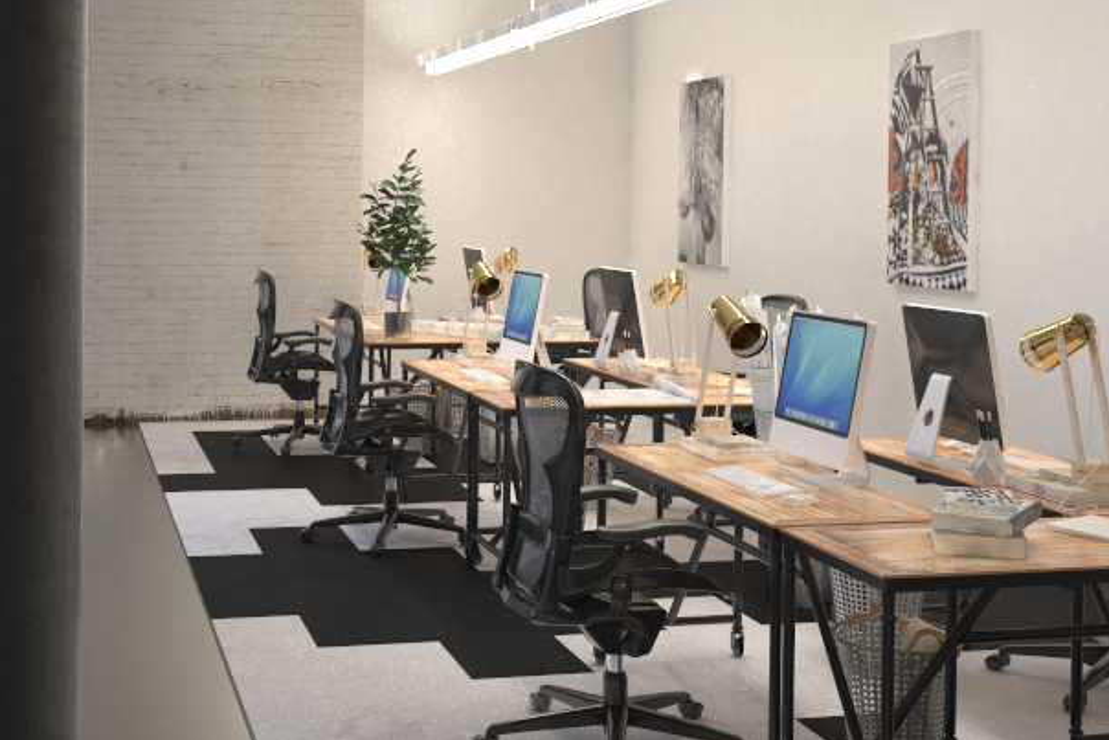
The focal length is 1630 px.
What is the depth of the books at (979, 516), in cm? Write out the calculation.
Opposite edges: (930, 515), (1039, 515)
Physical size ≈ 25.9 cm
Size in the image = 1039 − 930 = 109 px
Depth = focal length × physical size / size in the image = 1630 × 25.9 / 109 = 387.3 cm
